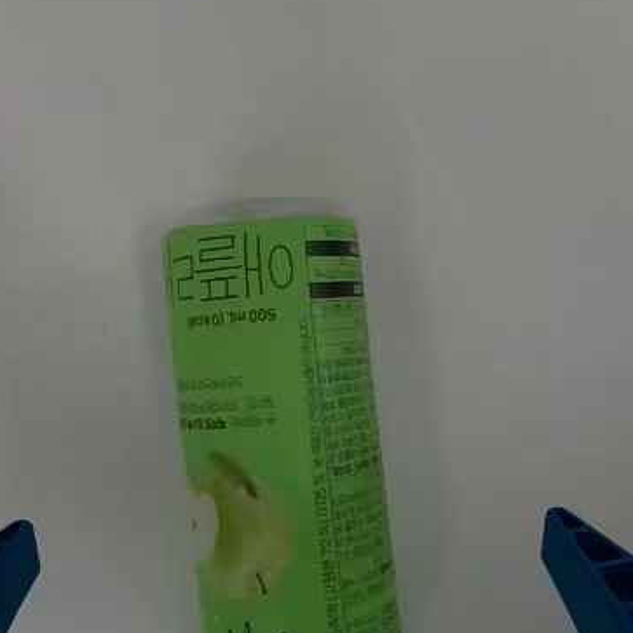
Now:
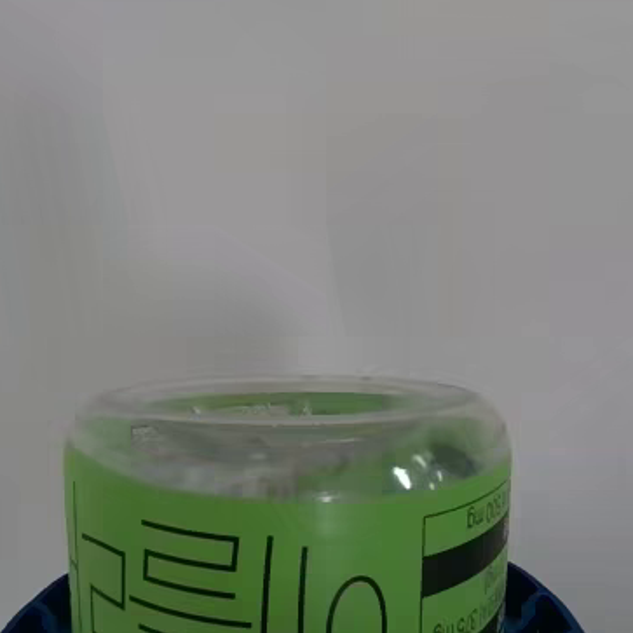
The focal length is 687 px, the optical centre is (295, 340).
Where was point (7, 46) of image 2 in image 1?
[35, 19]
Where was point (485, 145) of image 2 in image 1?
[422, 84]
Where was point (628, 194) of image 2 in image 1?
[533, 117]
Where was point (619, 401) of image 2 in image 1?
[537, 275]
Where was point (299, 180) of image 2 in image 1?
[277, 117]
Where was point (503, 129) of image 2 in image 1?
[434, 72]
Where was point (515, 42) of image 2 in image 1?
[440, 5]
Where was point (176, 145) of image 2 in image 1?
[178, 94]
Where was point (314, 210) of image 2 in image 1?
[291, 140]
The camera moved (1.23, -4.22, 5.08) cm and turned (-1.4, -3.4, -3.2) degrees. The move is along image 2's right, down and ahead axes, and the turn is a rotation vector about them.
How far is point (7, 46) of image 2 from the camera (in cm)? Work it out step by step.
Match in image 1: (35, 19)
Lens distortion: small
Without the rotation = (35, 19) rotated by (1.4, 3.4, 3.2) degrees = (96, -8)
Shift in x = 96 − 7 = 89 px
Pixels from centre = 96 − 295 = -199 px
Depth = (focal length × move right − pixels from centre × move ahead) / shift = (687 × 1.23 − (-199) × 5.08) / 89 = (845.01 − (-1010.92)) / 89 = 1855.93 / 89 = 20.9 cm
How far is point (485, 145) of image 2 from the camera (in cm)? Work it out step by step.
Match in image 1: (422, 84)
Lens distortion: small
Without the rotation = (422, 84) rotated by (1.4, 3.4, 3.2) degrees = (481, 70)
Shift in y = 70 − 145 = -75 px
Pixels from centre = 70 − 340 = -270 px
Depth = (focal length × move down − pixels from centre × move ahead) / shift = (687 × (-4.22) − (-270) × 5.08) / (-75) = (-2899.14 − (-1371.6)) / (-75) = -1527.54 / (-75) = 20.4 cm
